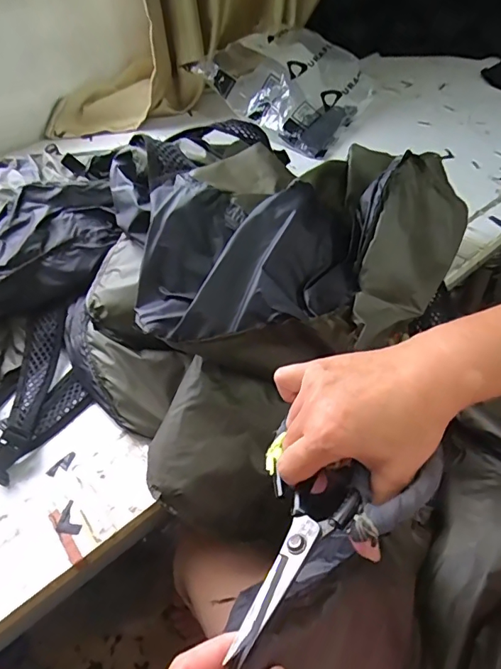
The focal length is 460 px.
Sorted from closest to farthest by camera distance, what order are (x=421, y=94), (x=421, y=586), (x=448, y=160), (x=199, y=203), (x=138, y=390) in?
1. (x=421, y=586)
2. (x=199, y=203)
3. (x=138, y=390)
4. (x=448, y=160)
5. (x=421, y=94)

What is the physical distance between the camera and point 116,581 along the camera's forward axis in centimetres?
80.0

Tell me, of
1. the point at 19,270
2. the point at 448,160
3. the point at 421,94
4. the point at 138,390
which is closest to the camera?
the point at 138,390

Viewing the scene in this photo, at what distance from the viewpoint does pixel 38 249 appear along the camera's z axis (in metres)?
0.594

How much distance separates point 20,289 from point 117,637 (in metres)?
0.687

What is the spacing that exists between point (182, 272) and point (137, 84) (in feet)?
2.513

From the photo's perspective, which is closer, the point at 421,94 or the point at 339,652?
the point at 339,652

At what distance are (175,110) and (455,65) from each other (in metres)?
0.677

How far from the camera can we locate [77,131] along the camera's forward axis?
1.002 m

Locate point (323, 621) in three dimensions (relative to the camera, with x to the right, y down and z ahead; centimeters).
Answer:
(4.2, 16.5, 26.2)

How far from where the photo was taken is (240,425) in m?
0.433

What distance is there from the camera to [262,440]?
17.13 inches

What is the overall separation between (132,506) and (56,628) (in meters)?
0.605

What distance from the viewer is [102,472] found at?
1.581 feet

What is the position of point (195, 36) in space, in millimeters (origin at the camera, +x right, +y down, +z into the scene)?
(-112, -607, 930)

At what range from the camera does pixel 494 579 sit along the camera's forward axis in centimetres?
36.3

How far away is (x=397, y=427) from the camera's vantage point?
272mm

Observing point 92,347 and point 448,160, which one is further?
point 448,160

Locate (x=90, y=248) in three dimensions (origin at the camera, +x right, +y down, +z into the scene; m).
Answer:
(-0.205, -0.110, 0.584)

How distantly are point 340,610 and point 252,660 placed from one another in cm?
6.4

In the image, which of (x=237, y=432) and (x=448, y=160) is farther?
(x=448, y=160)

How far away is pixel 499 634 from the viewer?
360mm

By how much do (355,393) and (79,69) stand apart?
98.1 centimetres
